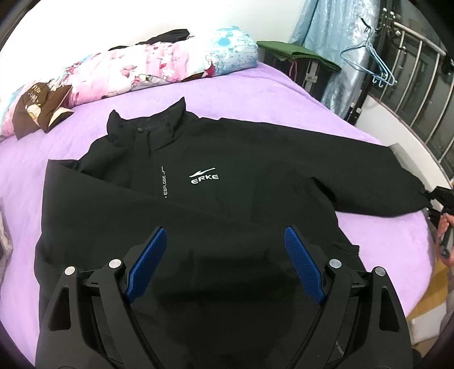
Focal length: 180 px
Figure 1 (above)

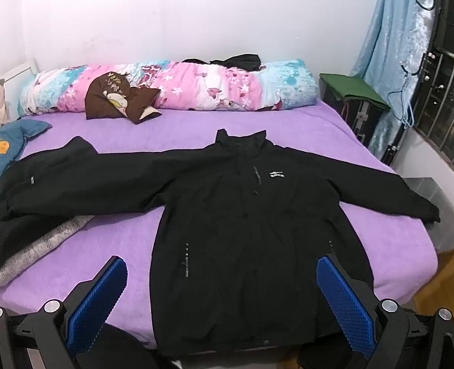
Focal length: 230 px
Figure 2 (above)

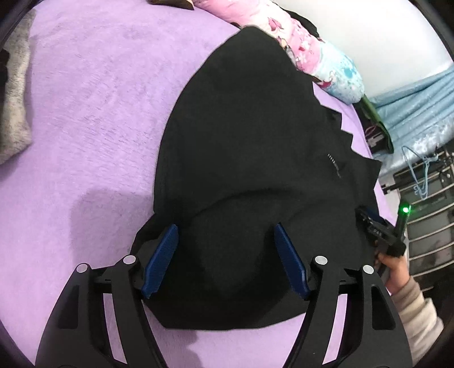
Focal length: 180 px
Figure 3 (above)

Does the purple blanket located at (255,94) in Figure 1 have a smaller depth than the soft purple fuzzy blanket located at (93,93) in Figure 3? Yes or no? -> No
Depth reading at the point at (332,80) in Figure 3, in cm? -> 57.0
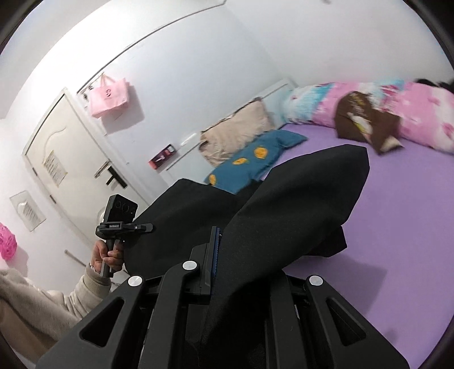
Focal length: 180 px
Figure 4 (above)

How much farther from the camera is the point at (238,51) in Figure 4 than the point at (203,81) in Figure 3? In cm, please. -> 111.5
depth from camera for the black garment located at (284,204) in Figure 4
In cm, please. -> 12.0
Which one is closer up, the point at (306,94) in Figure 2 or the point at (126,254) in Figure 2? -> point at (126,254) in Figure 2
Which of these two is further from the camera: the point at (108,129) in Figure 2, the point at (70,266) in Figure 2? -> point at (108,129) in Figure 2
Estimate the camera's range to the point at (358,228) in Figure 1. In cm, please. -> 23.1
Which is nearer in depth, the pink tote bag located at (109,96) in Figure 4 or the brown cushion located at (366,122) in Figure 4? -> brown cushion
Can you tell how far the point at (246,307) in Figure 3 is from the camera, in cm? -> 10.9
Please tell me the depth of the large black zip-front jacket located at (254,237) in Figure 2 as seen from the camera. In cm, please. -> 57.2
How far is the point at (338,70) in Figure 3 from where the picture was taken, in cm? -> 53.9
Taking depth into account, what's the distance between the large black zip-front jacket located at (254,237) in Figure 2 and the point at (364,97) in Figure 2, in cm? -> 109.3
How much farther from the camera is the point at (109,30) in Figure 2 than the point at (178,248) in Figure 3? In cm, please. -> 103.5
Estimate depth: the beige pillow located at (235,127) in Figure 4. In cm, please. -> 129.0
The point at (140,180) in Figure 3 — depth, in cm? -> 12.9
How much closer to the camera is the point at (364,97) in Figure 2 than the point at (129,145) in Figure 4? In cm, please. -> 19.8
